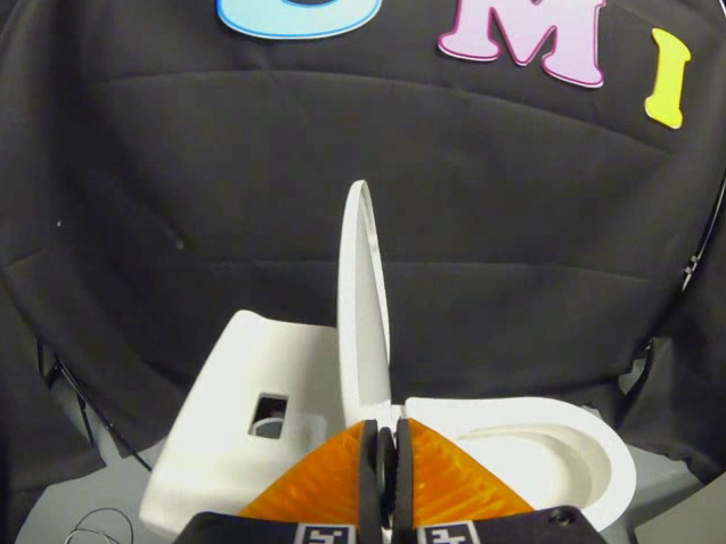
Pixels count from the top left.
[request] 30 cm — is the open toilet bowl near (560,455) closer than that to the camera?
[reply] No.
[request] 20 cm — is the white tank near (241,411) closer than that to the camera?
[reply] No.
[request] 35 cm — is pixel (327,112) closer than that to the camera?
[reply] No.
